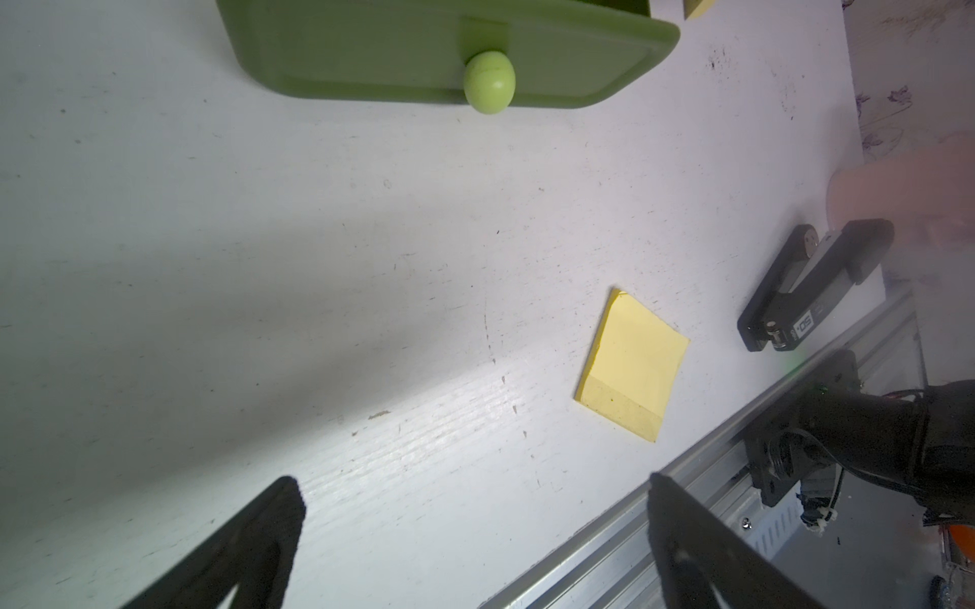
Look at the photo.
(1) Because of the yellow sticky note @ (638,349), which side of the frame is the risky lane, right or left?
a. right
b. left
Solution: a
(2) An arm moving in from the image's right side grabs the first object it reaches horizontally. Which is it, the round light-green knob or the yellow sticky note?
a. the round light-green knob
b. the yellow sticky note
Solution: b
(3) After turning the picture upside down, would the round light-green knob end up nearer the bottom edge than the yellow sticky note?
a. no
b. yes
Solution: b
